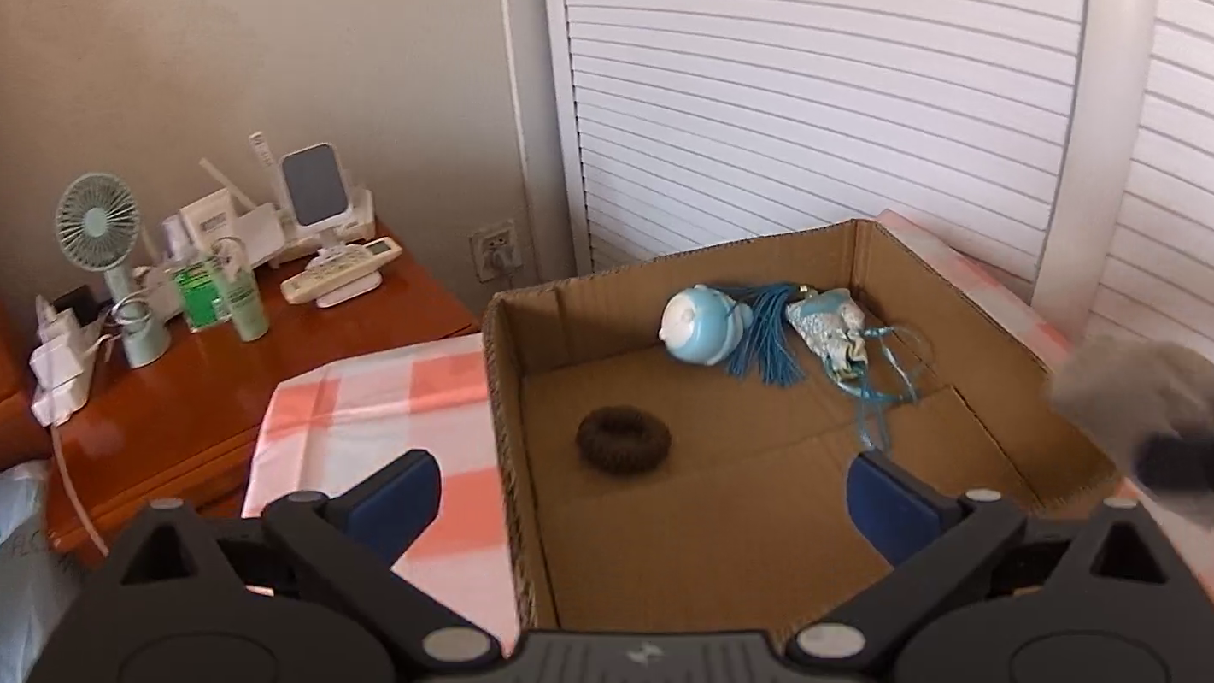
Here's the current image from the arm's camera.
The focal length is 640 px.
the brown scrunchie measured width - 47 mm
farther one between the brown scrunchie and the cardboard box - the brown scrunchie
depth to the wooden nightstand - 441 mm
